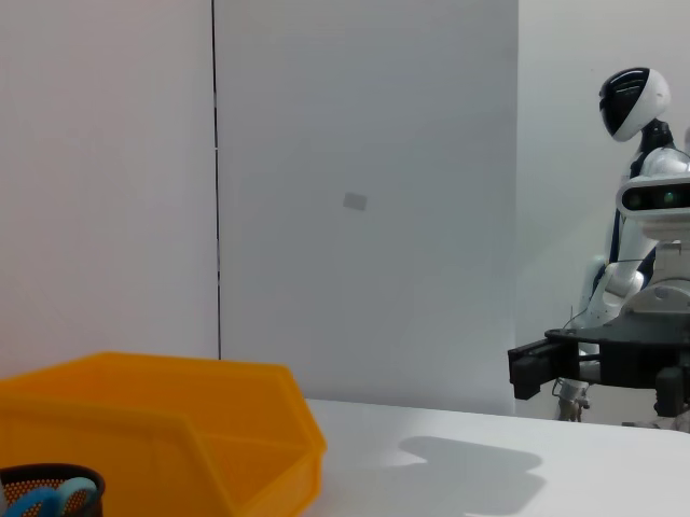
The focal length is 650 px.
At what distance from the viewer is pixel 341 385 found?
0.886 meters

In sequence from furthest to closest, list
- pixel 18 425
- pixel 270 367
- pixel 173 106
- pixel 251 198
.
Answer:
pixel 251 198 → pixel 173 106 → pixel 270 367 → pixel 18 425

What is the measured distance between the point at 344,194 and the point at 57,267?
380 millimetres

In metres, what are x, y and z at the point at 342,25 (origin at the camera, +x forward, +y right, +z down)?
(0.858, 0.006, -0.308)

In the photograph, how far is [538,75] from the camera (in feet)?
7.854

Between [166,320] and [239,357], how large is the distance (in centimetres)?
15.5

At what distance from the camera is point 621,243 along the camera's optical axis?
1.848m

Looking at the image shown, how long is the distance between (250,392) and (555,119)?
2.168 m

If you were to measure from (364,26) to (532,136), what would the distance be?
173.8 centimetres

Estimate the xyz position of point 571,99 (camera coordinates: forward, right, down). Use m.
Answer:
(2.390, 0.845, -0.586)

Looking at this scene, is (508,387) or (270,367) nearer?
(270,367)

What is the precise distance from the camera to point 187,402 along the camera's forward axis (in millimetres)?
547

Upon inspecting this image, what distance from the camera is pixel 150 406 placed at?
0.558m

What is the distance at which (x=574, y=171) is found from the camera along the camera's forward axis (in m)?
2.438

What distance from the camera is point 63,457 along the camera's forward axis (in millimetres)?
439

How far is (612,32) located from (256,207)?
1918 millimetres

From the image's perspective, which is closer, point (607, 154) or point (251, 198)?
point (251, 198)

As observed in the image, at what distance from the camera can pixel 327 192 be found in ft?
2.878

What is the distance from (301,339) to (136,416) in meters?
0.494

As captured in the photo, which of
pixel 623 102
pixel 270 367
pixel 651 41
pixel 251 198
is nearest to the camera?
pixel 270 367

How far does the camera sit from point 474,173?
824 millimetres

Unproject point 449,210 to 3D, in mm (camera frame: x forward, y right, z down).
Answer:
(835, 141, -65)
